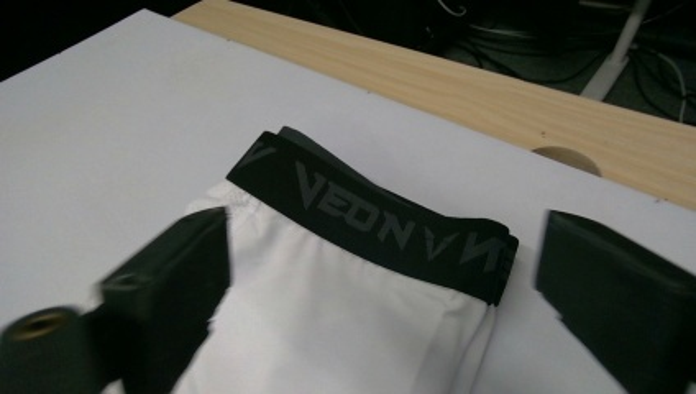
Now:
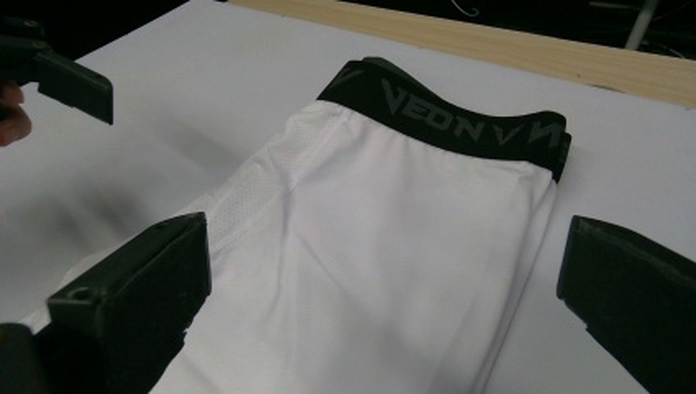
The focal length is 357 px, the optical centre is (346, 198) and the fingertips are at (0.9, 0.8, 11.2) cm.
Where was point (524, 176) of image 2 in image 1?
[451, 310]
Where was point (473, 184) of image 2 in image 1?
[393, 312]
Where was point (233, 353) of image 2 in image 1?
out of view
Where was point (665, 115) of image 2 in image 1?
[632, 210]
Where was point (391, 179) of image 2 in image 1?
[299, 293]
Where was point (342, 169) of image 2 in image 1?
[245, 275]
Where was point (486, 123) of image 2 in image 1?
[417, 224]
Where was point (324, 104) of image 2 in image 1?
[231, 187]
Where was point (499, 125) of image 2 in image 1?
[432, 229]
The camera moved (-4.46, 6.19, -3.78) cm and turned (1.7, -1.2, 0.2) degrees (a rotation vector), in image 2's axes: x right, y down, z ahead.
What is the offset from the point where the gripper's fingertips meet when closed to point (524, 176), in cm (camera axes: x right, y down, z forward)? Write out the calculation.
In image 1: (451, 310)
Lens distortion: small
Without the rotation = (451, 310) rotated by (-1.7, 1.2, -0.2) degrees = (461, 322)
Shift in y = 322 - 176 = 146 px
Pixels from centre = 322 - 198 = 124 px
Depth = (focal length × move down - pixels from centre × move ahead) / shift = (357 × 6.19 - 124 × (-3.78)) / 146 = (2209.83 - (-468.72)) / 146 = 2678.55 / 146 = 18.3 cm
Right of the camera = (x - centre x) × depth / focal length = (524 - 346) × 18.3 / 357 = 9.1 cm
Down from the camera = (y - centre y) × depth / focal length = (176 - 198) × 18.3 / 357 = -1.1 cm
Offset = (right, down, depth) - fingertips = (9.1, -1.1, 18.3) - (0.9, 0.8, 11.2) = (8.2, -1.9, 7.1) cm
Between the fingers? no
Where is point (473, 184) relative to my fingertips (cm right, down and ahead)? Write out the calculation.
In image 1: (393, 312)
Lens distortion: small
Without the rotation = (393, 312) rotated by (-1.7, 1.2, -0.2) degrees = (402, 324)
Shift in y = 324 - 184 = 140 px
Pixels from centre = 324 - 198 = 126 px
Depth = (focal length × move down - pixels from centre × move ahead) / shift = (357 × 6.19 - 126 × (-3.78)) / 140 = (2209.83 - (-476.28)) / 140 = 2686.11 / 140 = 19.2 cm
Right of the camera = (x - centre x) × depth / focal length = (473 - 346) × 19.2 / 357 = 6.8 cm
Down from the camera = (y - centre y) × depth / focal length = (184 - 198) × 19.2 / 357 = -0.8 cm
Offset = (right, down, depth) - fingertips = (6.8, -0.8, 19.2) - (0.9, 0.8, 11.2) = (5.9, -1.6, 8.0) cm
Between the fingers? no
